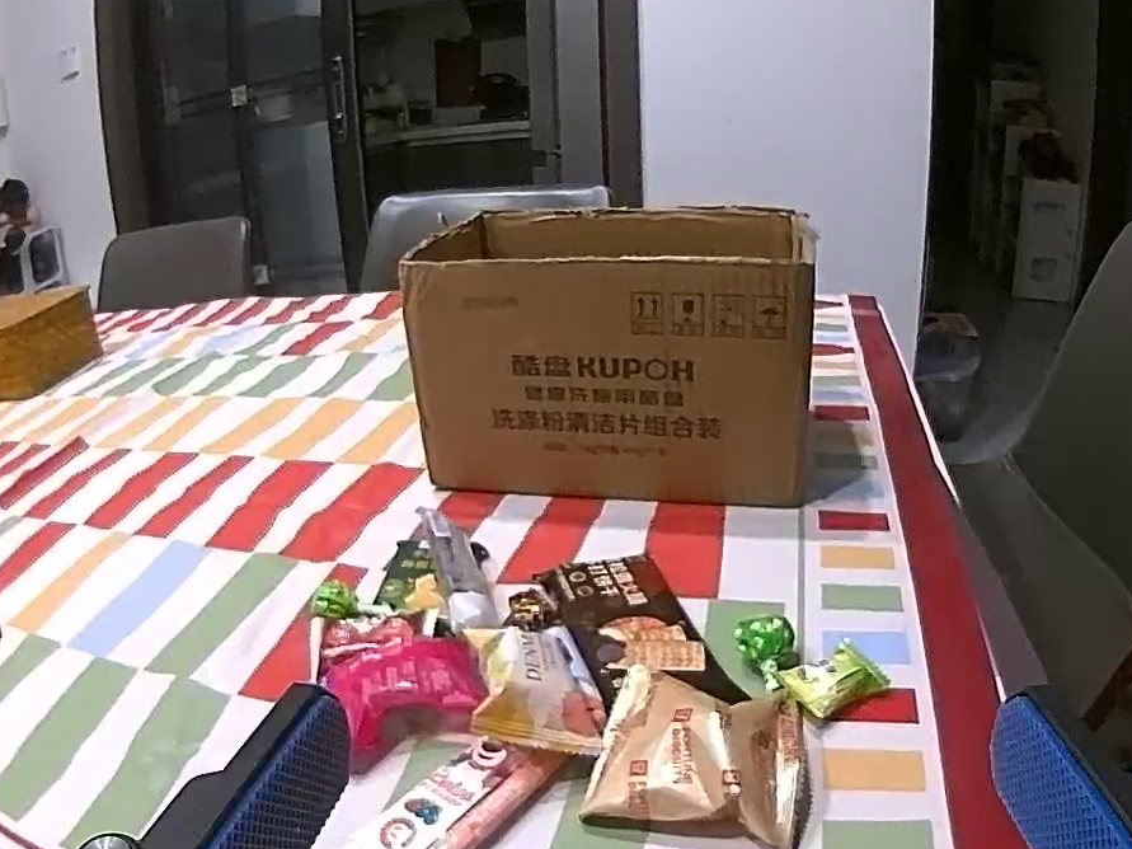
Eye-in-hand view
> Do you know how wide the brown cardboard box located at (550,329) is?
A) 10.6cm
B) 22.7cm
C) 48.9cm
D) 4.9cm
B
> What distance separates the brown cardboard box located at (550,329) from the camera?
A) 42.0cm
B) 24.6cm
A
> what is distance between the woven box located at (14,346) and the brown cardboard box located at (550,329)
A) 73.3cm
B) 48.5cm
A
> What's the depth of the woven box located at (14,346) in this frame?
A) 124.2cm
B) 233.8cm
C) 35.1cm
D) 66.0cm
D
